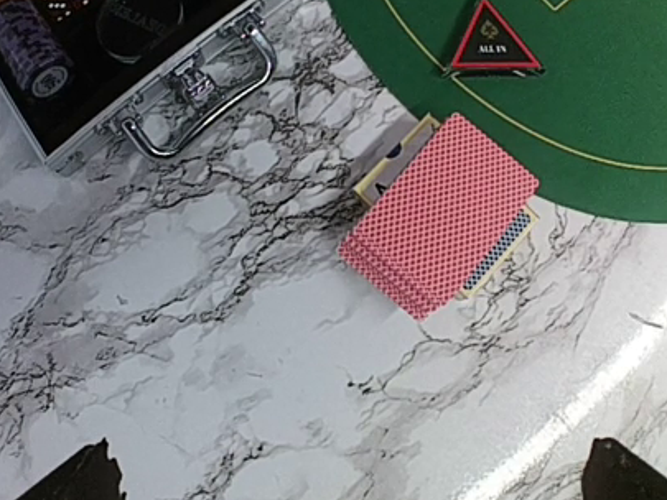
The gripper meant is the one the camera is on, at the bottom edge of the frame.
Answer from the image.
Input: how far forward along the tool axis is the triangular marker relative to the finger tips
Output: roughly 29.3 cm
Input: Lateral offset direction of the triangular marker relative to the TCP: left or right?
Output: right
